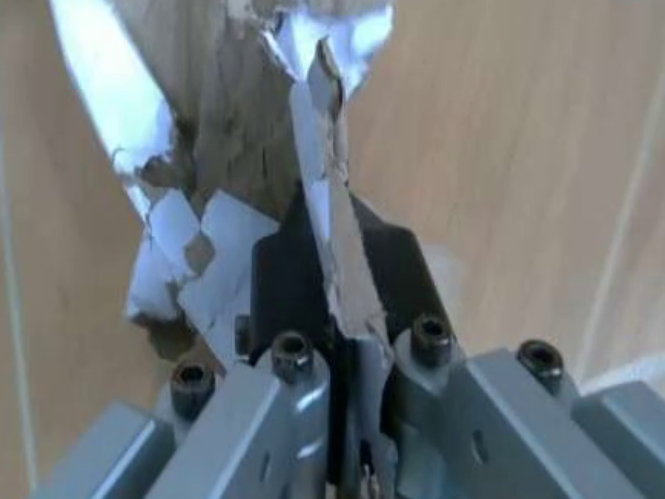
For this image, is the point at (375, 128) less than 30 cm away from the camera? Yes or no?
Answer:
yes
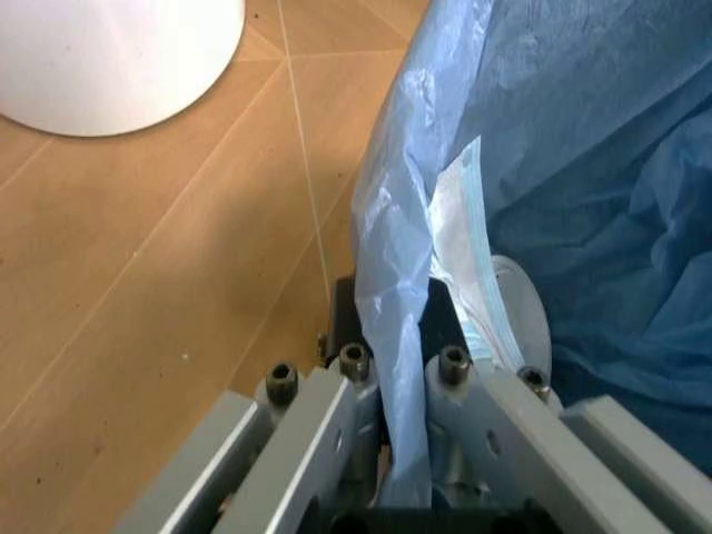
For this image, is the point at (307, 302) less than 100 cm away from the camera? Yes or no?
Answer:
yes
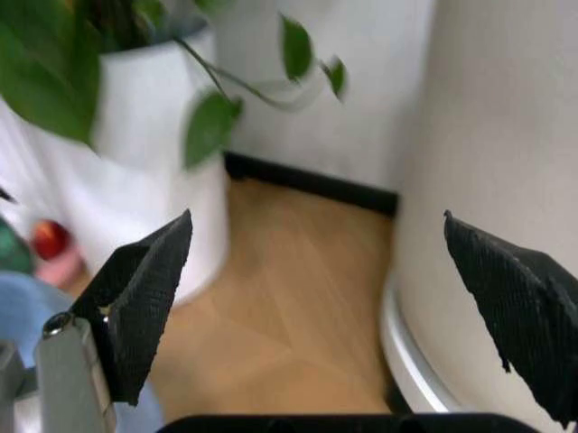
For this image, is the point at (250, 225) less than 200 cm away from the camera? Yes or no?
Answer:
yes
